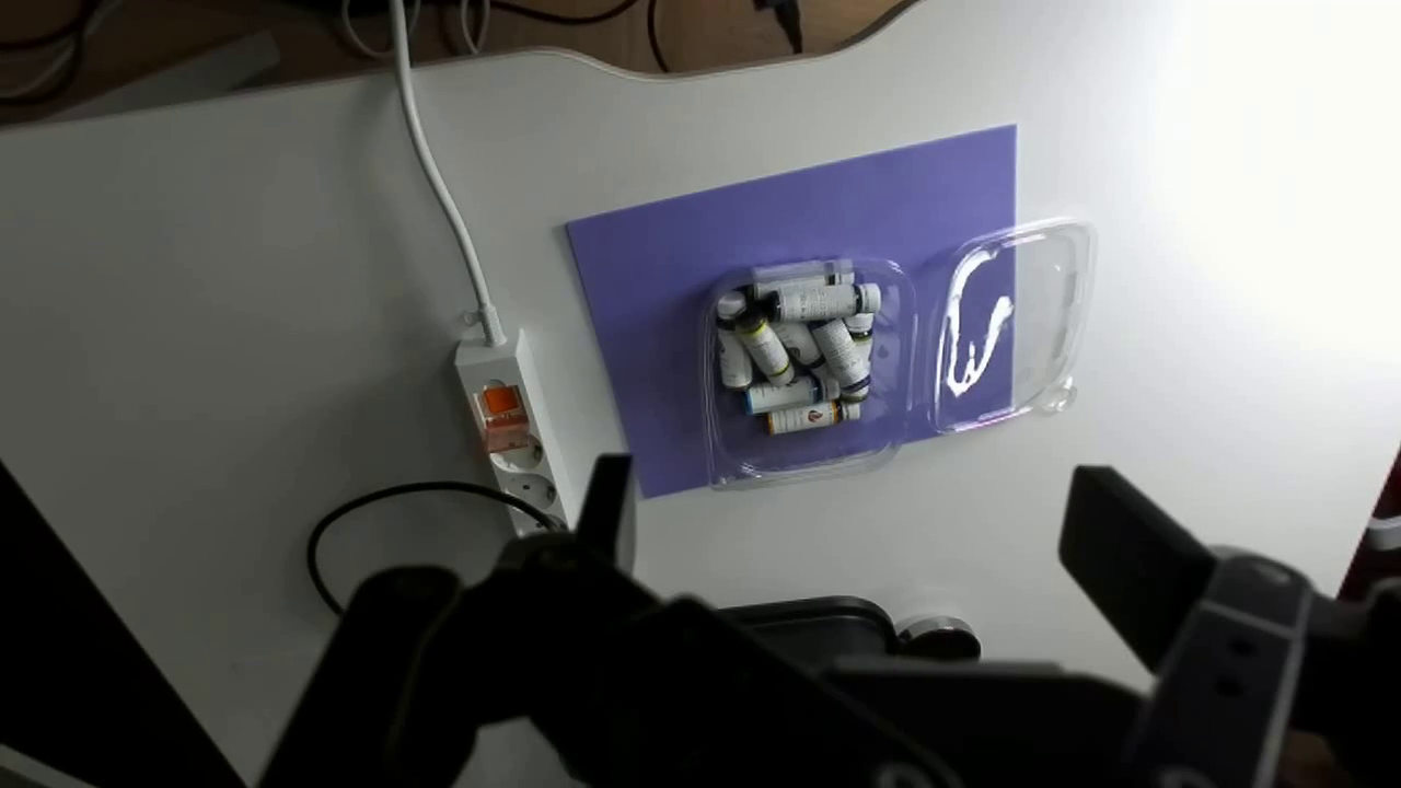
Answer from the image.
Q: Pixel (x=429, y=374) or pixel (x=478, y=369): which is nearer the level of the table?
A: pixel (x=429, y=374)
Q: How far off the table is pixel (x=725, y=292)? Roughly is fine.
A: roughly 16 millimetres
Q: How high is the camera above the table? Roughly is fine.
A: roughly 557 millimetres
